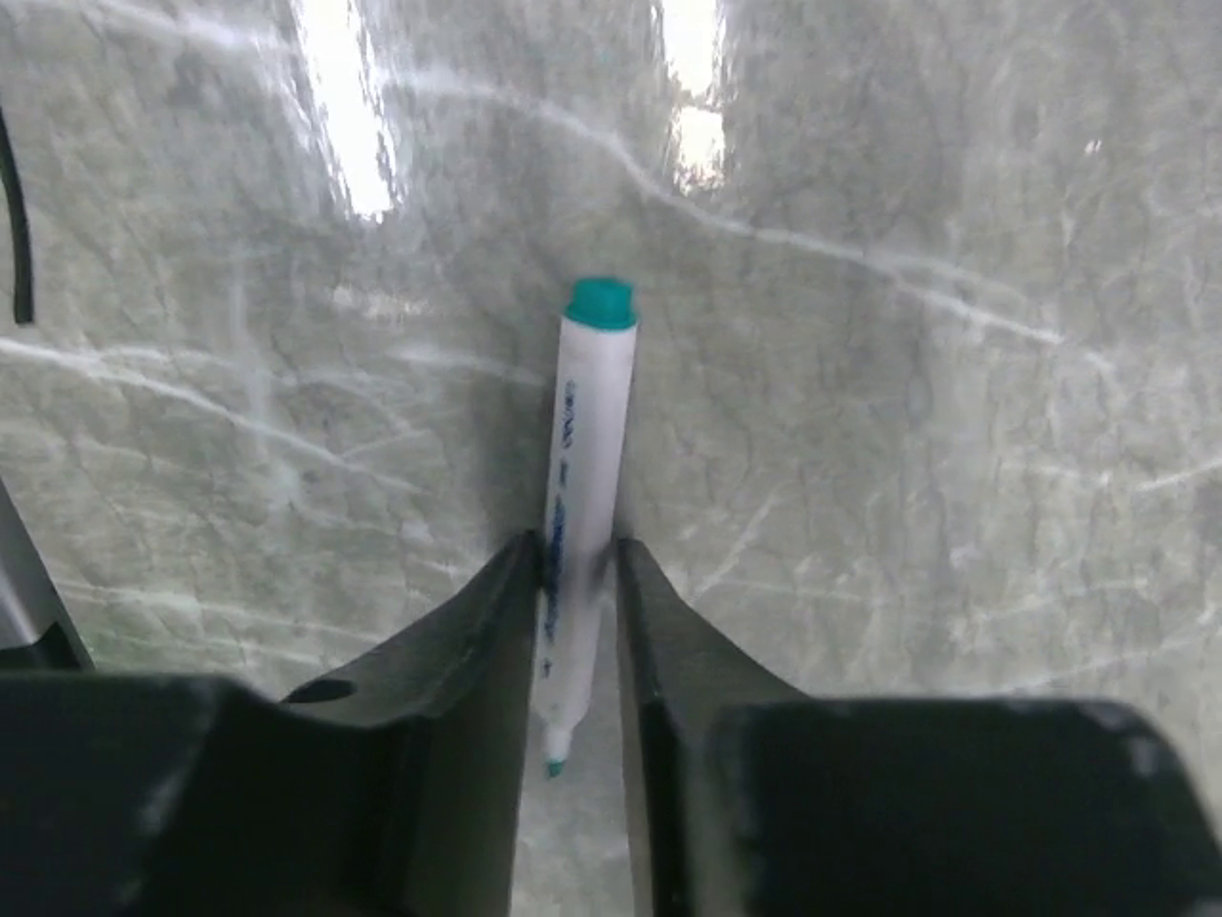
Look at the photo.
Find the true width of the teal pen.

About 0.5in.

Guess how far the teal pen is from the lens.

About 5.2in.

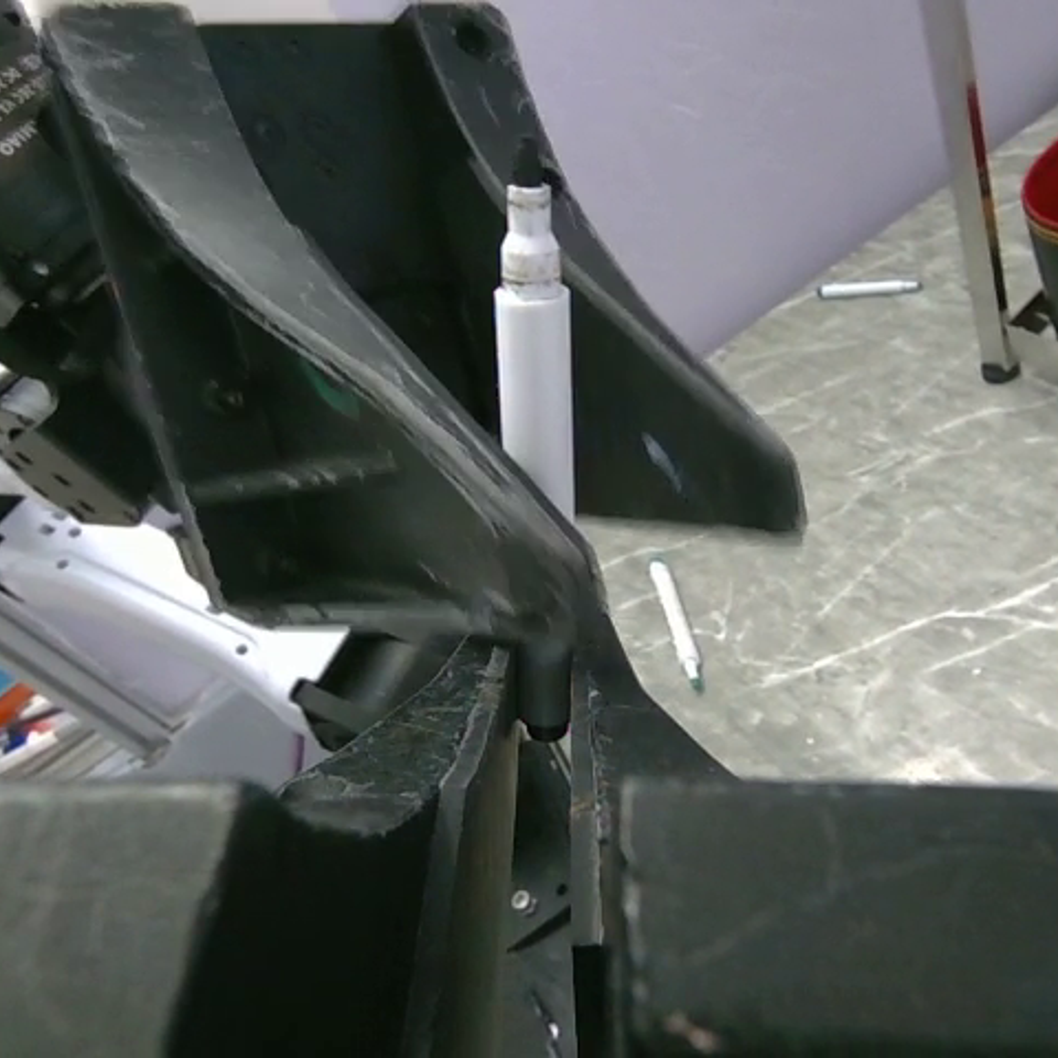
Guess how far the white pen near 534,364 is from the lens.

About 4.3in.

